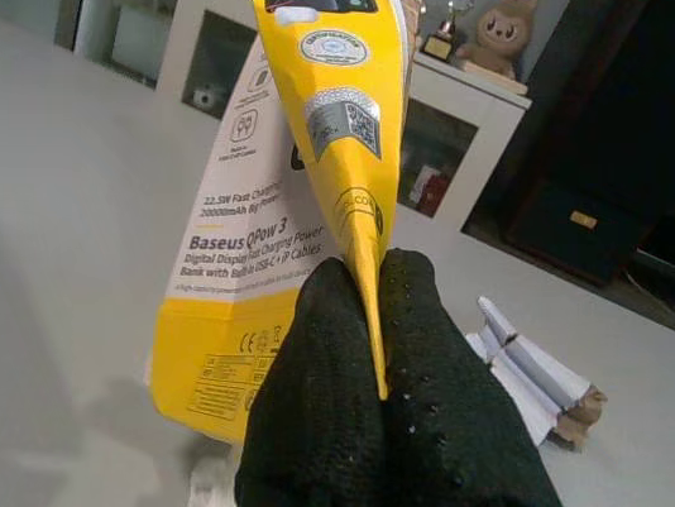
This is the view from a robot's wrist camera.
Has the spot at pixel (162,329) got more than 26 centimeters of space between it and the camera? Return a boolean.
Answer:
false
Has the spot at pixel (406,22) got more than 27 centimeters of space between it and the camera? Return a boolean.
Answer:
false
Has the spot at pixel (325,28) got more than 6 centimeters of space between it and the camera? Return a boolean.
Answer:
true
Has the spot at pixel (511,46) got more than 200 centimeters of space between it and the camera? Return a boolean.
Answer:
false
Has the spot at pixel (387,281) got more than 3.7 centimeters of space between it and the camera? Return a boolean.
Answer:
true
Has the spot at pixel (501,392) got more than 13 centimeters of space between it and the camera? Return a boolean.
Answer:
false
